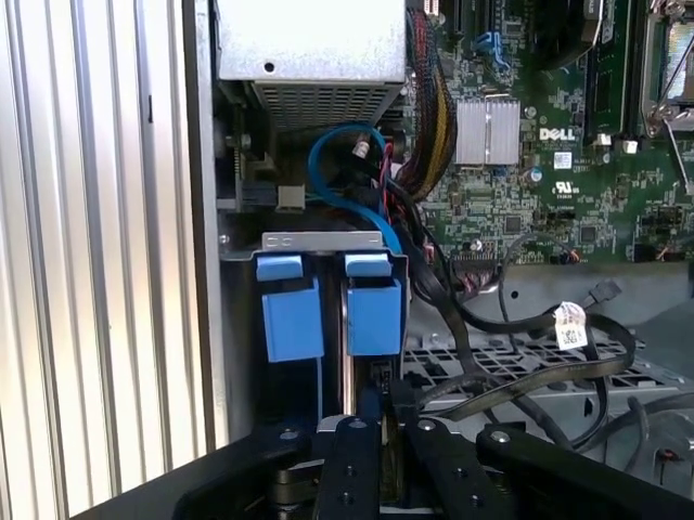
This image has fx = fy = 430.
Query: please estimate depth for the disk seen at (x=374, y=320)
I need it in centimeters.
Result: Roughly 16.2 cm from the viewpoint.
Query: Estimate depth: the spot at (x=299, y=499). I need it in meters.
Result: I'd say 0.100 m.
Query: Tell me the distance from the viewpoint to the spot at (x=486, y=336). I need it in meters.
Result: Somewhere near 0.323 m.
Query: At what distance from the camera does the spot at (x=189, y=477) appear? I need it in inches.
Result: It's 3.5 in away.
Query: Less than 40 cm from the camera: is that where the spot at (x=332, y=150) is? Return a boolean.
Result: true
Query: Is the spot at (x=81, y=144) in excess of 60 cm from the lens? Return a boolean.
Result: false
